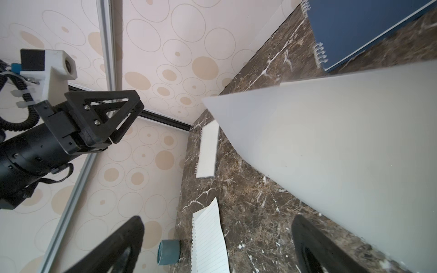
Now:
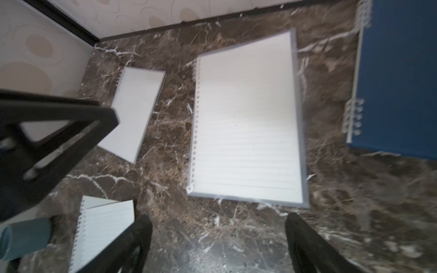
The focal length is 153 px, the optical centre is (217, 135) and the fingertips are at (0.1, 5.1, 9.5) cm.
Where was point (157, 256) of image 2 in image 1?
[235, 228]
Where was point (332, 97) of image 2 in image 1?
[308, 55]
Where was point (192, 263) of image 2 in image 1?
[257, 220]
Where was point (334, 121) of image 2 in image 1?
[314, 67]
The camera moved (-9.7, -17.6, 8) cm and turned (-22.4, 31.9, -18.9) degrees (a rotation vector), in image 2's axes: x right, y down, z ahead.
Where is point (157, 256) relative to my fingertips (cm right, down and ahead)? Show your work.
Match in image 1: (235, 228)
Lens distortion: small
Corrected for the turn = (235, 228) rotated by (22.4, -31.9, 18.9) degrees = (127, 152)
Shift in y = 152 - 256 = -104 px
Pixels from centre = 152 - 135 = 17 px
Depth = (focal length * move down - pixels from centre * move ahead) / shift = (153 * (-17.6) - 17 * 8) / (-104) = (-2692.8 - 136) / (-104) = -2828.8 / (-104) = 27.2 cm
Right of the camera: about -10.7 cm
Down from the camera: about 20.0 cm
Offset = (right, down, depth) - fingertips = (-10.7, 20.0, 27.2) - (0.1, 5.1, 9.5) = (-10.8, 14.9, 17.7) cm
Between the fingers? no
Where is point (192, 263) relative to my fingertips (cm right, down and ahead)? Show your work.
Match in image 1: (257, 220)
Lens distortion: small
Corrected for the turn = (257, 220) rotated by (22.4, -31.9, 18.9) degrees = (152, 149)
Shift in y = 149 - 263 = -114 px
Pixels from centre = 149 - 135 = 14 px
Depth = (focal length * move down - pixels from centre * move ahead) / shift = (153 * (-17.6) - 14 * 8) / (-114) = (-2692.8 - 112) / (-114) = -2804.8 / (-114) = 24.6 cm
Right of the camera: about -4.0 cm
Down from the camera: about 19.3 cm
Offset = (right, down, depth) - fingertips = (-4.0, 19.3, 24.6) - (0.1, 5.1, 9.5) = (-4.1, 14.2, 15.1) cm
Between the fingers? no
